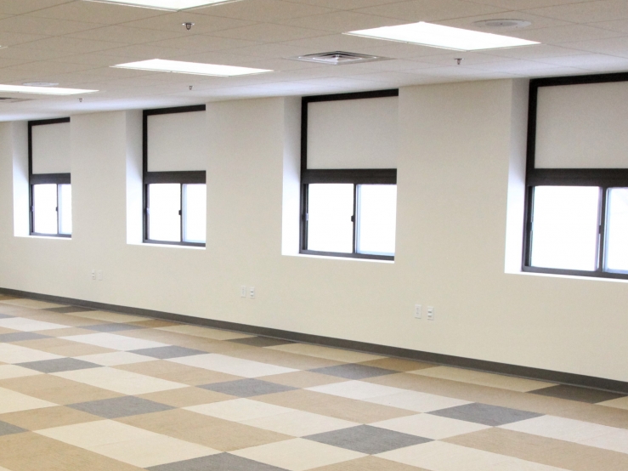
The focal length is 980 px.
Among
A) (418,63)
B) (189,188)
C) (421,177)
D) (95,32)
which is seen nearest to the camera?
(95,32)

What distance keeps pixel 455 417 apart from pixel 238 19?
344 centimetres

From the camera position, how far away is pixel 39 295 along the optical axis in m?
16.1

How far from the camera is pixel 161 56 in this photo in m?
8.36

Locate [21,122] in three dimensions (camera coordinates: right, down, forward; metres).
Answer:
(-4.77, -1.82, 16.59)

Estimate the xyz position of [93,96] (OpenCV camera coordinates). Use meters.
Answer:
(-2.65, -1.66, 12.24)

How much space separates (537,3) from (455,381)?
4391 mm

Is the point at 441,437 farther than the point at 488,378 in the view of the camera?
No

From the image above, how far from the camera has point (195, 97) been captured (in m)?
12.0

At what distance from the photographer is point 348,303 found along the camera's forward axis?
1108cm

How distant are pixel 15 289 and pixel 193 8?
11451 millimetres

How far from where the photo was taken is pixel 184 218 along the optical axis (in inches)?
544

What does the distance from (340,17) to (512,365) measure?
4476mm

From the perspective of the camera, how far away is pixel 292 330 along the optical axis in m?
11.7

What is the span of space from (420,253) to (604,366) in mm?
2386

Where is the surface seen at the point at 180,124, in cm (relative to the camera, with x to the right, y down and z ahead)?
(-181, -149, 1371)

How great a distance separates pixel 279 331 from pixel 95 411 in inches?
168

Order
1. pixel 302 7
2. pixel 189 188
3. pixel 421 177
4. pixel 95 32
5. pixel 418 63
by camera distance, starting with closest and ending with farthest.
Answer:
pixel 302 7 < pixel 95 32 < pixel 418 63 < pixel 421 177 < pixel 189 188

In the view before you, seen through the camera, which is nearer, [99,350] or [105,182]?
[99,350]

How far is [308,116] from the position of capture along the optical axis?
38.8 ft

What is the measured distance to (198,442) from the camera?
6.89 meters

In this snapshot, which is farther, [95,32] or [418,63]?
[418,63]

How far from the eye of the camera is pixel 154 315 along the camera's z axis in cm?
1379
